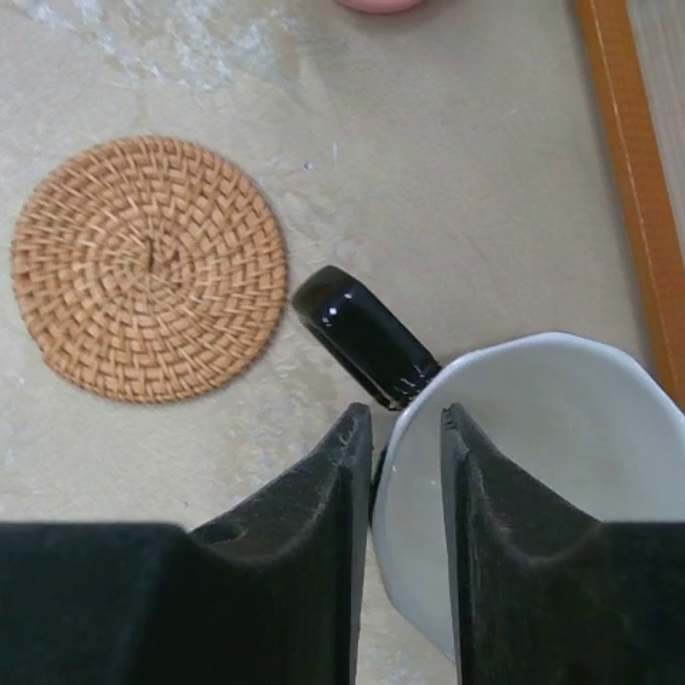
Prompt: Seen from the wrist camera, if a straight sideways move brings the gripper against the black cup at (x=567, y=428), which side of the black cup at (x=567, y=428), left or right, gets touched?
Response: Left

Prompt: To bring the black cup at (x=567, y=428) to the middle of the view, should the viewport pan right or left?
Response: Right

